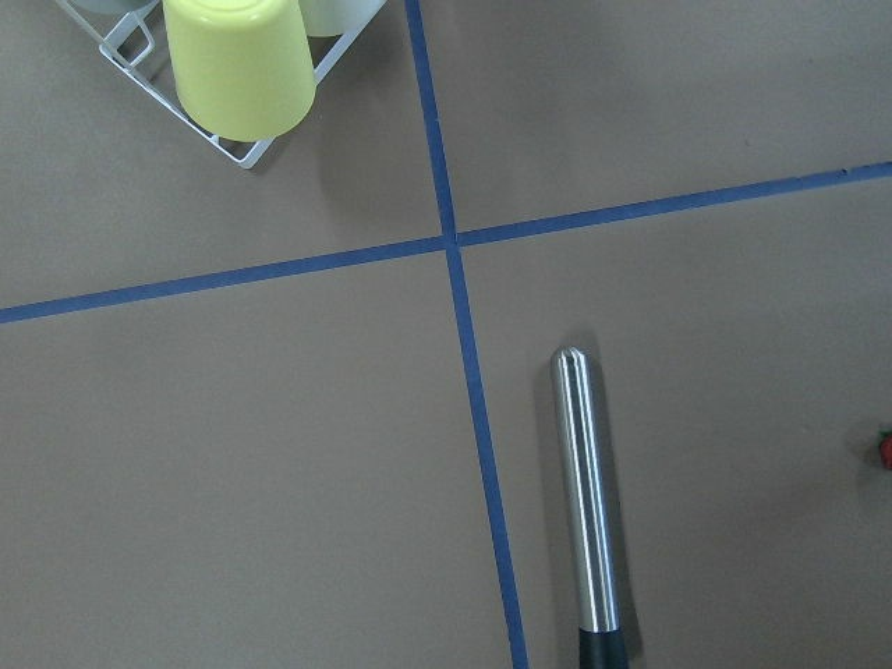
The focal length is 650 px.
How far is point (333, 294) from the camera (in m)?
0.431
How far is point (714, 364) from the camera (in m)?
0.420
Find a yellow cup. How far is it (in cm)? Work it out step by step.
Location: (240, 52)
Edge pixels: (175, 75), (310, 55)
Size in the image = √((310 - 175)² + (75 - 55)²) = 136 px
True size ≈ 6.8 cm
Depth = focal length × true size / size in the image = 650 × 6.8 / 136 = 32.5 cm
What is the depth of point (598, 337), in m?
0.424
